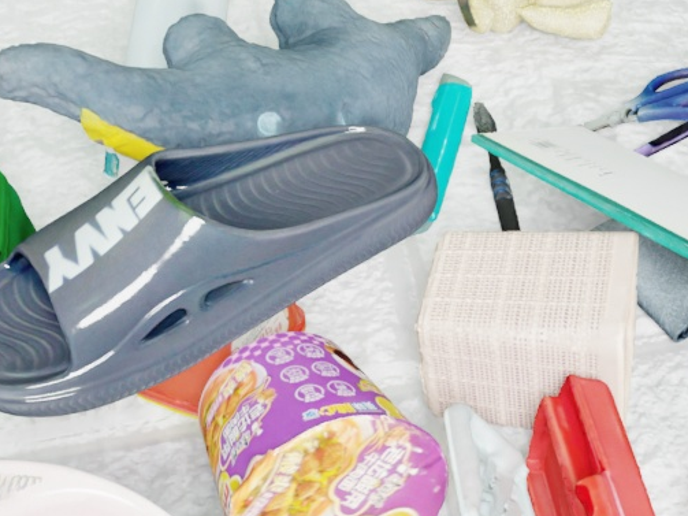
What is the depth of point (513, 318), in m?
0.64
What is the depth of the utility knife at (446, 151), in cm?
84.5
